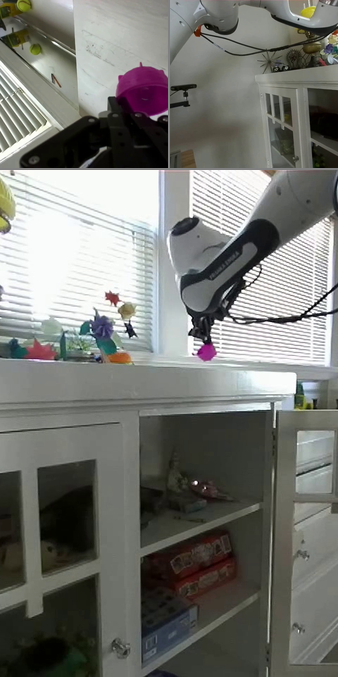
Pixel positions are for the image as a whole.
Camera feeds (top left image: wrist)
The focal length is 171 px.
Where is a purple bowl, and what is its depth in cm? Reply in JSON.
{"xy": [142, 77], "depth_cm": 15.1}
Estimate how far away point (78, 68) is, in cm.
37.8
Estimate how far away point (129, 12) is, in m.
0.214
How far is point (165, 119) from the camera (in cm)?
12.1
